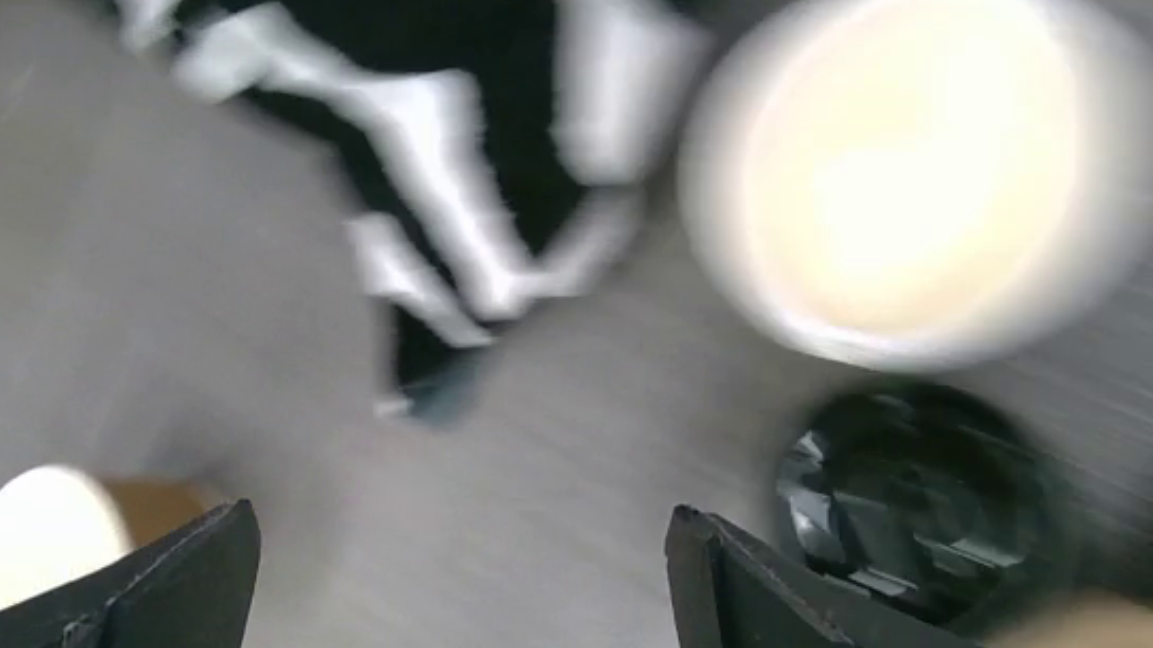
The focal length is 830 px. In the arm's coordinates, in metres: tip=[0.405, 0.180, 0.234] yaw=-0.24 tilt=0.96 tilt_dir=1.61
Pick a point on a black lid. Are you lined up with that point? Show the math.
Black lid: pixel (914, 496)
Going straight down, the gripper lands at: (655, 486)
Gap right in the picture ≈ 0.094 m
Gap up in the picture ≈ 0.000 m
Picture right, in the arm's axes = (cos(yaw), sin(yaw)) = (cos(-0.24), sin(-0.24)) = (0.971, -0.238)
Picture up, in the arm's axes = (-sin(yaw), cos(yaw)) = (0.238, 0.971)
Move = gap right · picture right + gap up · picture up = 0.094 · (0.971, -0.238) + 0.000 · (0.238, 0.971) = (0.091, -0.022) m
Goal = tip + move = (0.405, 0.180) + (0.091, -0.022) = (0.496, 0.158) m
Length of the move = √(0.091² + (-0.022)²) = 0.094 m
Lined up (within 0.02 m)? 0.094 ≥ 0.02, so no
